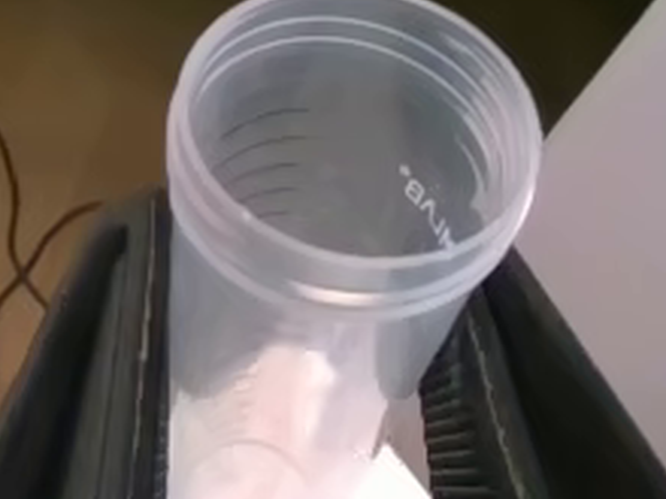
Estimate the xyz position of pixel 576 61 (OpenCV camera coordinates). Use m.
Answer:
(0.612, -0.482, 2.634)

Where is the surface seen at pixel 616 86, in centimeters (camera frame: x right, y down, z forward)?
(25.2, -14.8, 93.6)

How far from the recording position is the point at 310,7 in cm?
10.2

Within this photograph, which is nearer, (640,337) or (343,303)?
(343,303)

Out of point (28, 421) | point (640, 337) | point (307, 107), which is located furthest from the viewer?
point (640, 337)

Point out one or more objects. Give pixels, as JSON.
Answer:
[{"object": "emptied tube", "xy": [331, 267]}]

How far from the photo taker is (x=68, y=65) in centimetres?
174.0

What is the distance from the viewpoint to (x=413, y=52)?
10.5 centimetres

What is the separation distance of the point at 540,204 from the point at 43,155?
86.3 cm

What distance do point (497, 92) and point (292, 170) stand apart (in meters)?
0.026

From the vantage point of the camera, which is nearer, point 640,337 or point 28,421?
point 28,421

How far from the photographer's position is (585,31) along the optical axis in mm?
2794

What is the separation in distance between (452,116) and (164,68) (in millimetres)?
1815

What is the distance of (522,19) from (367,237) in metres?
2.673

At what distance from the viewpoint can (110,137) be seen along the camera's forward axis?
1651 millimetres

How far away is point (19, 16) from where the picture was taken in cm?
178.1

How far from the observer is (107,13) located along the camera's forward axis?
1.909 metres

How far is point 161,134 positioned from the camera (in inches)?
67.59
